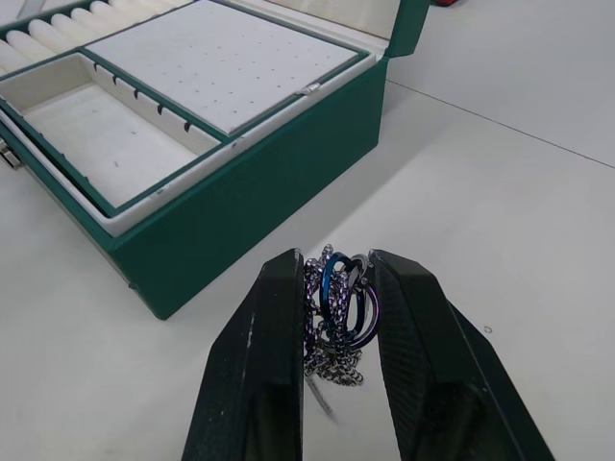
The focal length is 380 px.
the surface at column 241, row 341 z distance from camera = 65 mm
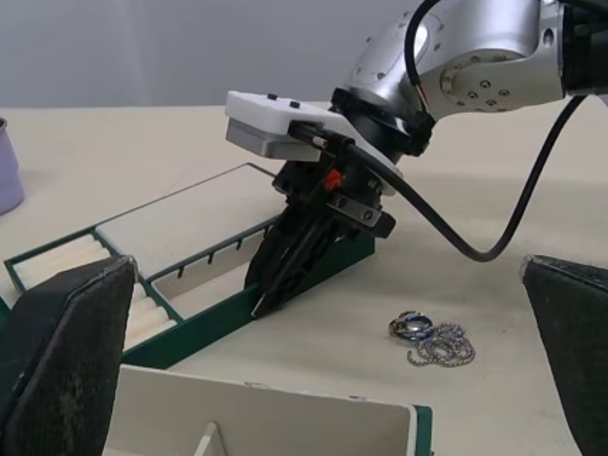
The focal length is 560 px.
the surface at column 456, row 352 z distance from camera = 313 mm
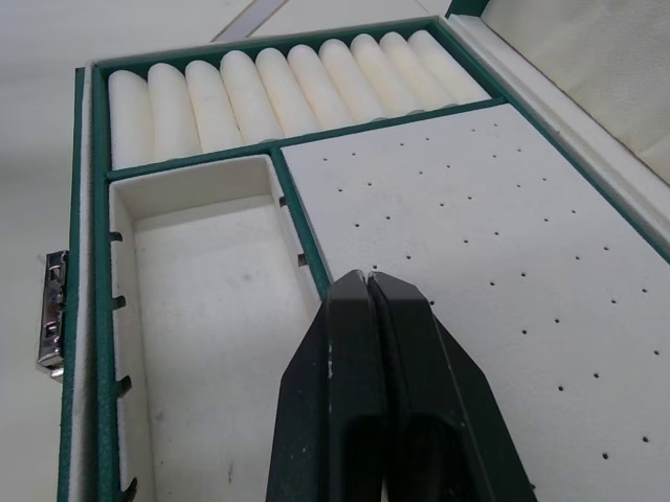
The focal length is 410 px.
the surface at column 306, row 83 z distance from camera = 163 mm
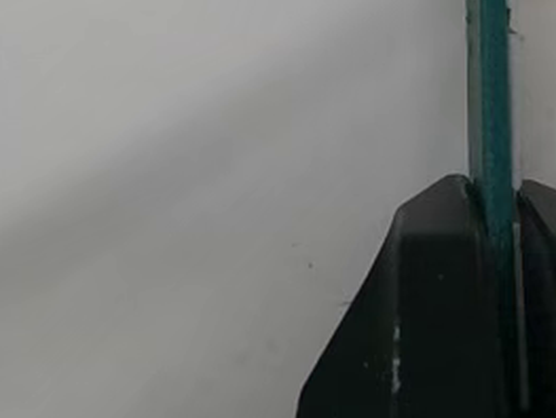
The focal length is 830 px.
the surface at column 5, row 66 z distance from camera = 127 mm
